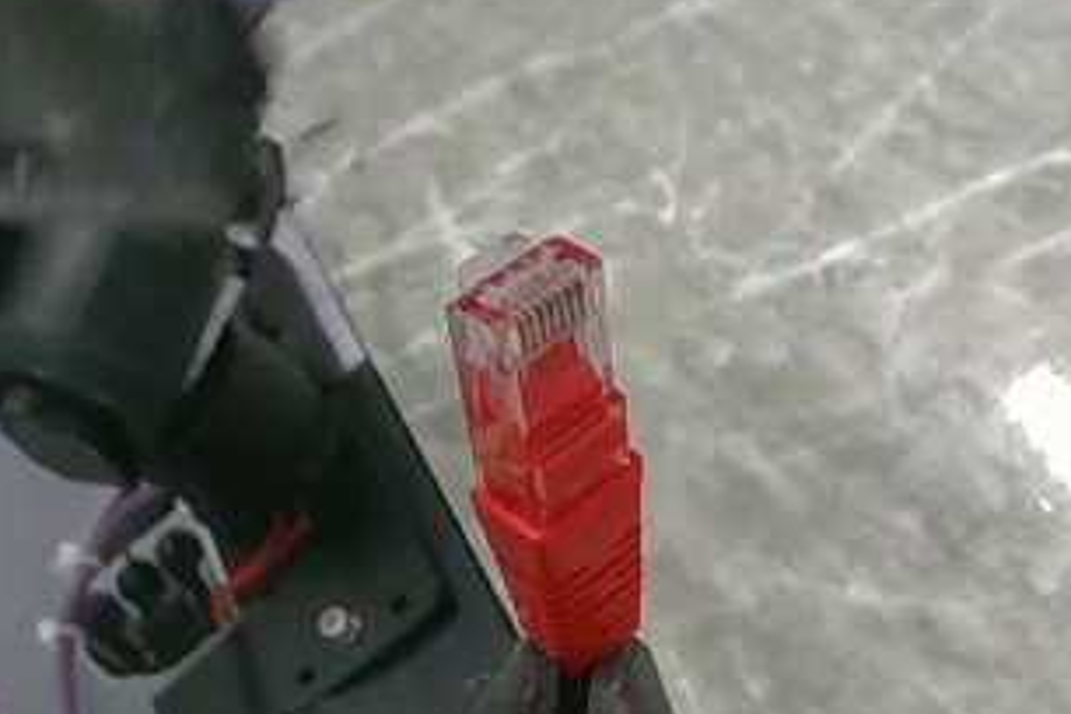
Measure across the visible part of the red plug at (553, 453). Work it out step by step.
Actual size ≈ 1.4 cm
Edge pixels: (476, 464), (628, 443)
Apparent size = √((628 − 476)² + (464 − 443)²) = 153 px
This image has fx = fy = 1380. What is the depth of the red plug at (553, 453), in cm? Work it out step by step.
Depth = focal length × actual size ÷ apparent size = 1380 × 1.4 ÷ 153 = 12.6 cm
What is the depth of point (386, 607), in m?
0.45
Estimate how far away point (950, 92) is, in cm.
44.2
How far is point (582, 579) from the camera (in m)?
0.13
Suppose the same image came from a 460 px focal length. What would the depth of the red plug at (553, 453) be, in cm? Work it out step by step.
Depth = focal length × actual size ÷ apparent size = 460 × 1.4 ÷ 153 = 4.2 cm
